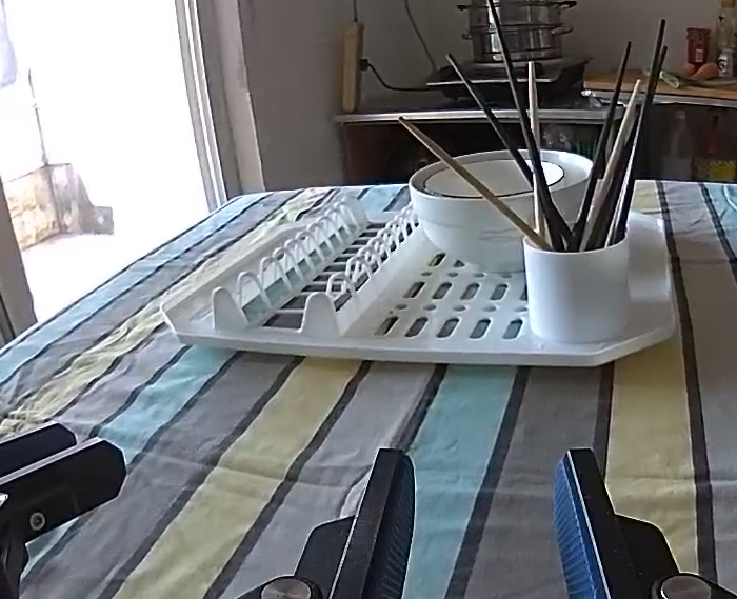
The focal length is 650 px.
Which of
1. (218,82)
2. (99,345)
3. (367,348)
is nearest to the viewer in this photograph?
(367,348)

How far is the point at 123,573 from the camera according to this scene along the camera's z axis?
0.28 meters

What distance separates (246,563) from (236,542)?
1.6cm

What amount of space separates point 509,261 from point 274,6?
1.17 metres

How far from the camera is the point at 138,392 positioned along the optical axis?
1.434 feet

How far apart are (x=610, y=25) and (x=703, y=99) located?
0.57 meters

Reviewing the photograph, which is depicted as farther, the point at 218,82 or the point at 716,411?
the point at 218,82

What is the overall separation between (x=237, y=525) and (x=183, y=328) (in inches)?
8.50

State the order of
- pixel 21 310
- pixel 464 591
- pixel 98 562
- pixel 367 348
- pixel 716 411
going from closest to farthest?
1. pixel 464 591
2. pixel 98 562
3. pixel 716 411
4. pixel 367 348
5. pixel 21 310

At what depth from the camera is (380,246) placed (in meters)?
0.60

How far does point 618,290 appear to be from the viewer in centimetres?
37.6

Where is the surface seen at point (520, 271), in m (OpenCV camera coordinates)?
(0.122, -0.023, 0.513)

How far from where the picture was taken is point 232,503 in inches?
12.49

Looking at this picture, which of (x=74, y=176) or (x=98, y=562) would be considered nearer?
(x=98, y=562)

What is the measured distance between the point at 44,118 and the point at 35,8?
0.74 m

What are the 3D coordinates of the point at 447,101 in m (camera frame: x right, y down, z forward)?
(0.189, -0.497, 1.568)

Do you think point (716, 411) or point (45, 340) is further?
point (45, 340)

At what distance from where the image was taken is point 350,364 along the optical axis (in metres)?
0.43

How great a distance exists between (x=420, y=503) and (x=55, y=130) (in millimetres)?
3580

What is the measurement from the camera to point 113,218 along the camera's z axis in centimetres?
321.1

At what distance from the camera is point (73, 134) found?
3.16 metres

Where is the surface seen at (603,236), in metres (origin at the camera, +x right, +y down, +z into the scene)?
(0.150, -0.041, 0.397)

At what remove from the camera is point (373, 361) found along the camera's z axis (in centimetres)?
43.1
